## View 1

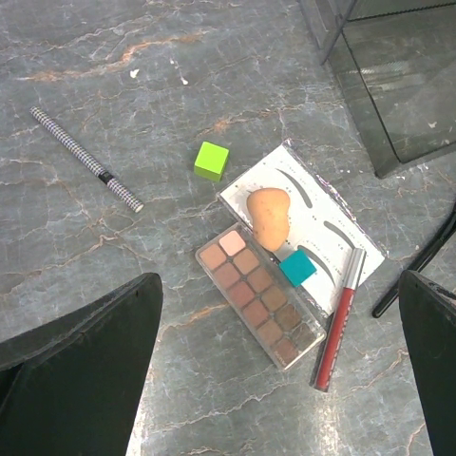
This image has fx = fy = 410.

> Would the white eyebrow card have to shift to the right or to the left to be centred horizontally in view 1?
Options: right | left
left
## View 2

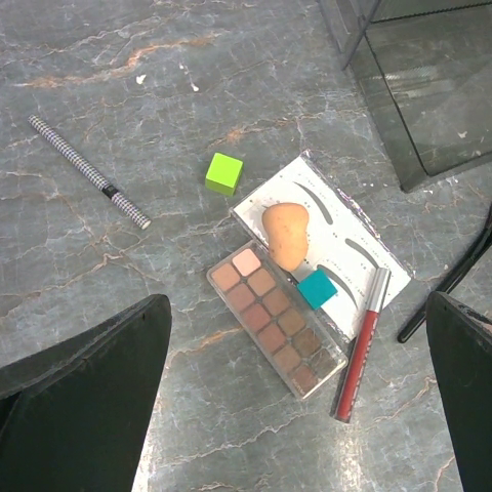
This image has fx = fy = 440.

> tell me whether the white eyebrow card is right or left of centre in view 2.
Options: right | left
right
